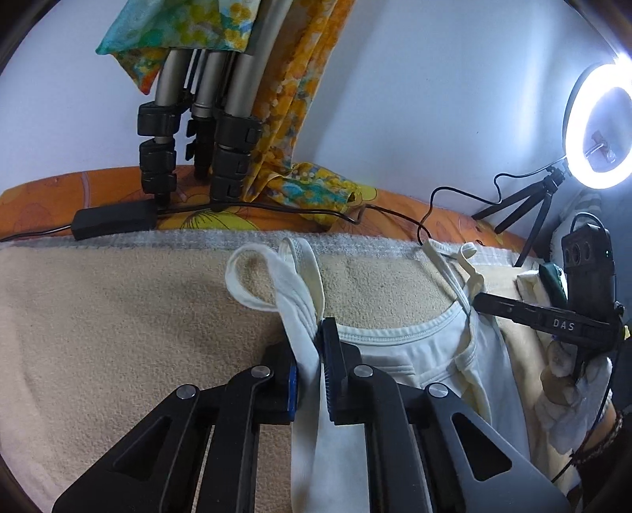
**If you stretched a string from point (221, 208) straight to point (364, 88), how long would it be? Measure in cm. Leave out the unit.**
15.5

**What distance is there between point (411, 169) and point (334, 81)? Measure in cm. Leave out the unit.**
14.4

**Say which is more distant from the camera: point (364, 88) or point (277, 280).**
point (364, 88)

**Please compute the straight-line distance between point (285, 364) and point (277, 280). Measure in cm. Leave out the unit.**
5.1

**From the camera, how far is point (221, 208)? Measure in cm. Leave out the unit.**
16.1

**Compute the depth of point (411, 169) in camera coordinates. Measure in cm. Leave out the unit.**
25.5

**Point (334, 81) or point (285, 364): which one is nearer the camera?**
point (285, 364)

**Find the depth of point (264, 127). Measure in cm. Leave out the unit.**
13.3

